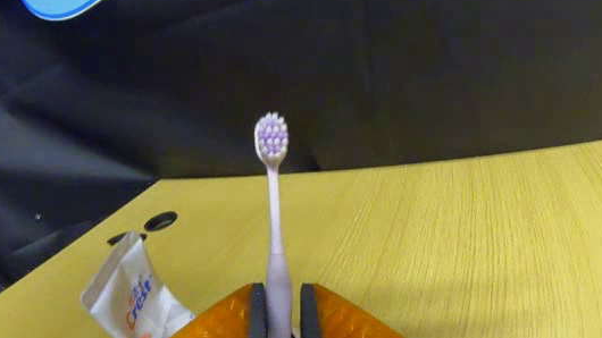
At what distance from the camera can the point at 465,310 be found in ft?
0.755

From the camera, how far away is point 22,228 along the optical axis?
0.635 m

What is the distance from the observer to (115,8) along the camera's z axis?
36.6cm

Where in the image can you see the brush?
[275,221]

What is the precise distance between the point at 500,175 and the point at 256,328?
0.356 metres

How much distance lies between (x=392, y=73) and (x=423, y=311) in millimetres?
260

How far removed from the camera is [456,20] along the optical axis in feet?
0.973

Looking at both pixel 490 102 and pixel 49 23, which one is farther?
pixel 49 23

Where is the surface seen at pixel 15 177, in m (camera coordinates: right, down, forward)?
(-0.591, 0.040, 0.592)

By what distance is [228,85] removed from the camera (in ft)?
1.402

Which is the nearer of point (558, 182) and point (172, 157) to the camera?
point (558, 182)

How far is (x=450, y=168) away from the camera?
423 millimetres

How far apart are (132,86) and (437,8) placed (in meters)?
0.409

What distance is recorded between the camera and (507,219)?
30.3cm

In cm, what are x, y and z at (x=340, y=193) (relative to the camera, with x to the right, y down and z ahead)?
(4.9, 3.5, 44.8)

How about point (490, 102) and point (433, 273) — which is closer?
point (433, 273)

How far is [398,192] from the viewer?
41.2cm

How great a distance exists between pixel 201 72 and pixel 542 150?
43.7cm
